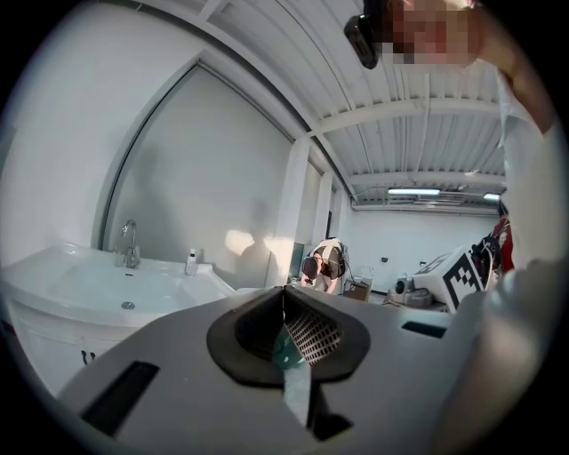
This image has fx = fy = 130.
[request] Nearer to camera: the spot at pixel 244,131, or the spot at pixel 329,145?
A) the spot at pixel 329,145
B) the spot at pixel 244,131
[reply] B
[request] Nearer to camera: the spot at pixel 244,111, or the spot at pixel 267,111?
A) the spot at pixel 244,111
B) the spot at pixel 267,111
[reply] A
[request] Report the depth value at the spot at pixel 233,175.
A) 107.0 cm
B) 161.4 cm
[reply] A
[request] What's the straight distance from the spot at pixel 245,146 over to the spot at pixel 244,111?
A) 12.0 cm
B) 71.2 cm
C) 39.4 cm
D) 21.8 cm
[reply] C
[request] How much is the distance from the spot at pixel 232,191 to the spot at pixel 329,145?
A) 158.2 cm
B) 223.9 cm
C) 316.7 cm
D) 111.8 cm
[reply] A
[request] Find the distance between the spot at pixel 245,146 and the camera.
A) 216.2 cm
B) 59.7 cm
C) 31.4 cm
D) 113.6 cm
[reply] D
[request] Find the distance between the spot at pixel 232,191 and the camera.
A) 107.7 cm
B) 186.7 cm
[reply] A
